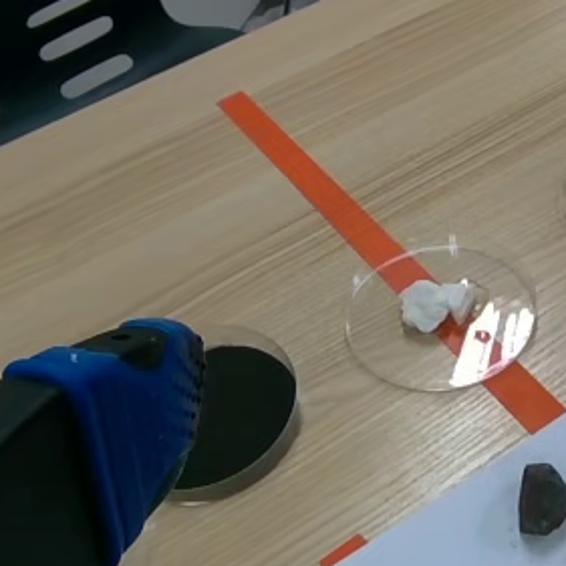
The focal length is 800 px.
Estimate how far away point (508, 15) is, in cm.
53.7
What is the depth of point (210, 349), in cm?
38.3
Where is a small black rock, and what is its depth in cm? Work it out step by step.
Location: (542, 490)
Endpoints: (544, 464), (544, 534)
Apparent size = 534 - 464 = 70 px
Actual size ≈ 2.6 cm
Depth = focal length · actual size / apparent size = 800 · 2.6 / 70 = 29.7 cm
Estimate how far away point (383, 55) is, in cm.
52.7
